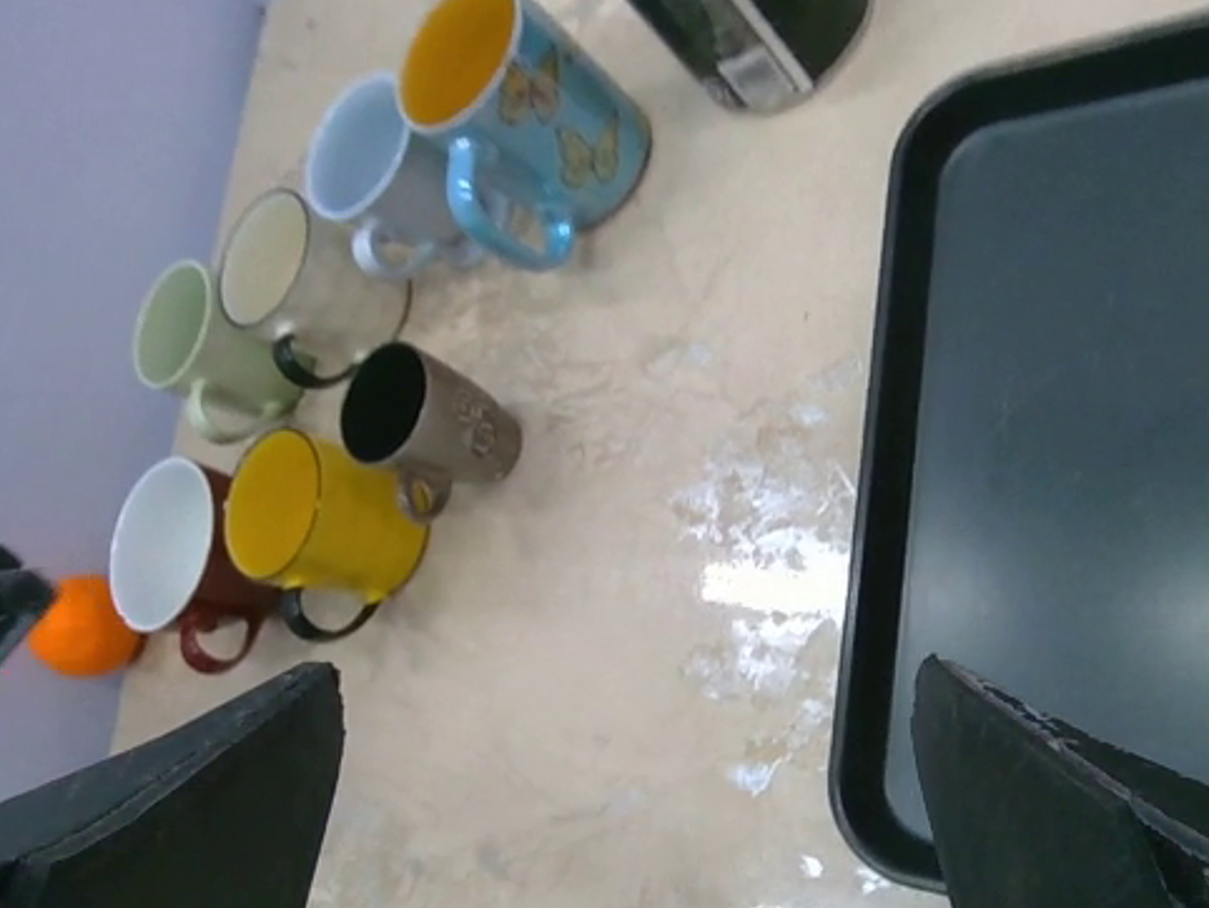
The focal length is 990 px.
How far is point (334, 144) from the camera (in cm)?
57.0
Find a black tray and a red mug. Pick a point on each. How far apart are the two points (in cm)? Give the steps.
Black tray: pixel (1140, 487), depth ≈ 37.4 cm
Red mug: pixel (174, 575), depth ≈ 64.2 cm
Difference across the image ≈ 49.5 cm
Depth difference = 64.2 - 37.4 = 26.8 cm
Straight-line distance = sqrt(difference across the image^2 + depth difference^2) = sqrt(49.5^2 + 26.8^2) = 56.3 cm
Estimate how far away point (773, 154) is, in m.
0.502
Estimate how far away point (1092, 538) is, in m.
0.381
